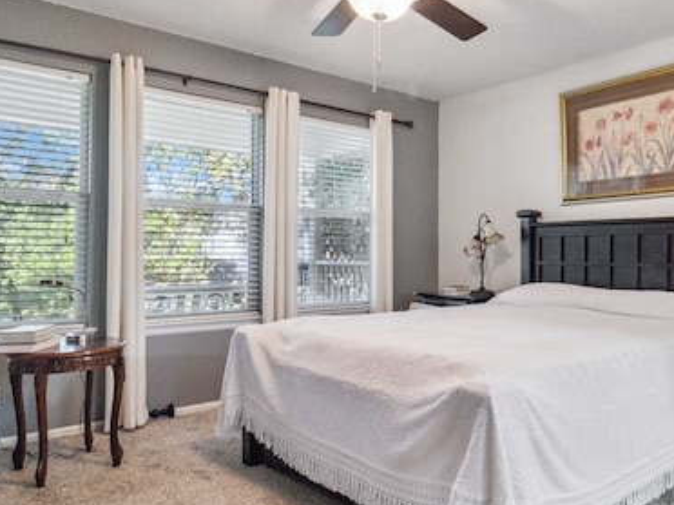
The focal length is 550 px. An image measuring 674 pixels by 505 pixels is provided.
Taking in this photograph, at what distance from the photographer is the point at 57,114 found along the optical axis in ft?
12.1

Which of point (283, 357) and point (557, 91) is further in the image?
point (557, 91)

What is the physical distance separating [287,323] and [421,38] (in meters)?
2.17

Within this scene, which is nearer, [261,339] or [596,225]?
[261,339]

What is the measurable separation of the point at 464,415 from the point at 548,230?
279 centimetres

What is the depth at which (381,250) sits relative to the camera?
4688 mm

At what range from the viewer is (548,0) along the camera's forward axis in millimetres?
3039

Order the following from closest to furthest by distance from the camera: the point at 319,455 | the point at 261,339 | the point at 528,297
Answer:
the point at 319,455, the point at 261,339, the point at 528,297

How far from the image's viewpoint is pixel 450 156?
511cm

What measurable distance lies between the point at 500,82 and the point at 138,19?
2.71 meters

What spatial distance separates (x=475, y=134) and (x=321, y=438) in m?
3.43

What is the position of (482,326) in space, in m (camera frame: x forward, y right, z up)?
(2.67, 0.74, -0.38)

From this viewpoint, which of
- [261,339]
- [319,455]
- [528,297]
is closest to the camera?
[319,455]

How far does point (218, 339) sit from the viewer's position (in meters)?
4.15

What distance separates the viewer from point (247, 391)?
9.40ft

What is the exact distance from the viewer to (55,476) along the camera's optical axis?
2.90m

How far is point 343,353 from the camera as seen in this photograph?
7.47 ft

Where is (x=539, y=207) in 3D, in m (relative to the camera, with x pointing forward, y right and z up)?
(4.24, 1.63, 0.37)

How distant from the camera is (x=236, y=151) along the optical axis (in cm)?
426

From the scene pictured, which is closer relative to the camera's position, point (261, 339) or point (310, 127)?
point (261, 339)

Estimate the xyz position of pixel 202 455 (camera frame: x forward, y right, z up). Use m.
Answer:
(3.11, -0.71, -1.11)

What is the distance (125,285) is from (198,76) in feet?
4.97

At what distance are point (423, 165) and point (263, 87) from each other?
162cm
